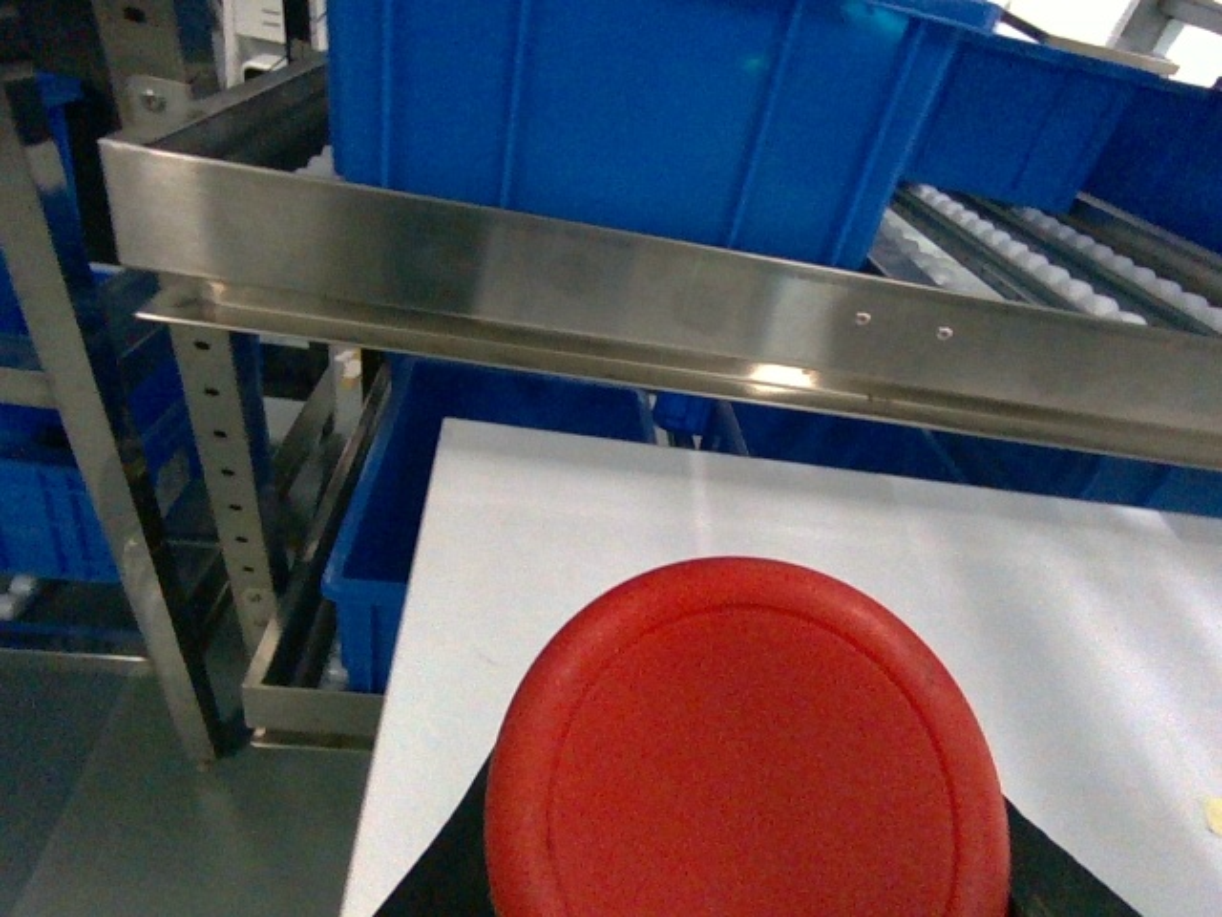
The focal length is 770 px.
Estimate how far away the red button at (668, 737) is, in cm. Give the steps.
Physical size ≈ 4.2 cm
Edges: (499, 737), (984, 737)
Size in pixels = 984 − 499 = 485 px
Depth = focal length × physical size / size in pixels = 770 × 4.2 / 485 = 6.7 cm
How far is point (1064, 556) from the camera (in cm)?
60.2
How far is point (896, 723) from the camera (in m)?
0.068
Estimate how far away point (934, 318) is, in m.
0.485
